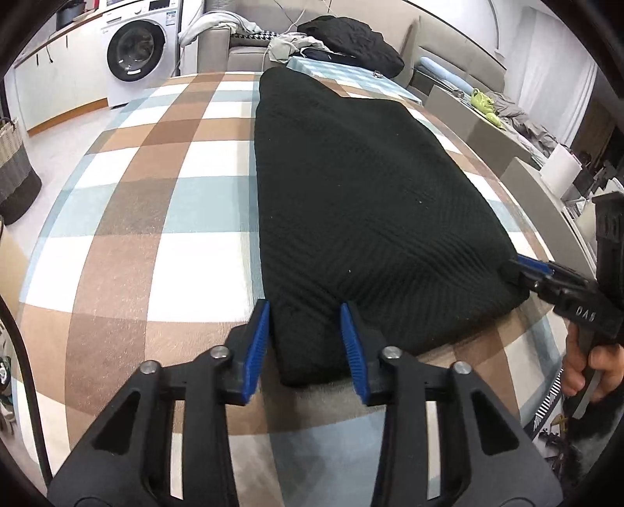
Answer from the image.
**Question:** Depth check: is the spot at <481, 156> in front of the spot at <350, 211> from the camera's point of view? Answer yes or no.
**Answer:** no

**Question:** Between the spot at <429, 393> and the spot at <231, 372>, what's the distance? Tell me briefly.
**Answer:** It's about 2.7 inches.

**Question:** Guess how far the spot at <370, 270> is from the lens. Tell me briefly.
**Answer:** I'd estimate 5.6 inches.

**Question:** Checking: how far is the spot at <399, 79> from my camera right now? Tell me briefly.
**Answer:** The camera is 85.5 inches from the spot at <399, 79>.

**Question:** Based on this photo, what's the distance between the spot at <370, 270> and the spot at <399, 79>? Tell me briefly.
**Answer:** Close to 119.4 inches.

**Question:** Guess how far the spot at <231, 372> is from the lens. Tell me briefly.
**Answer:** Roughly 2.8 inches from the viewpoint.

